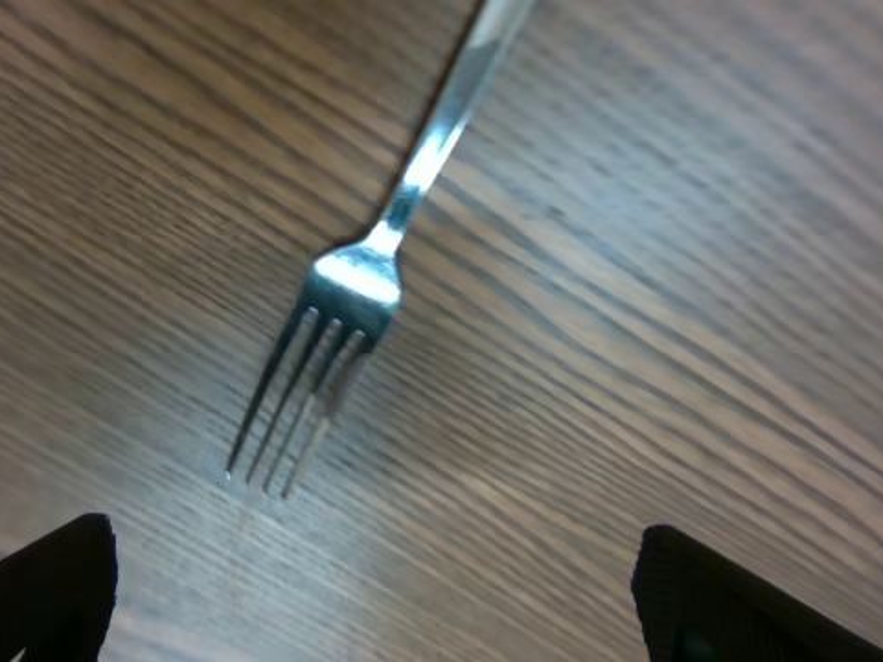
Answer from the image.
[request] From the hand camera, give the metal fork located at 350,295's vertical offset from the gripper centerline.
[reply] Up 0.014 metres.
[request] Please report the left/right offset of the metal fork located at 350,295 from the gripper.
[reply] Left 0.007 metres.
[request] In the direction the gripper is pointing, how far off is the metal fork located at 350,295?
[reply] About 0.070 metres.
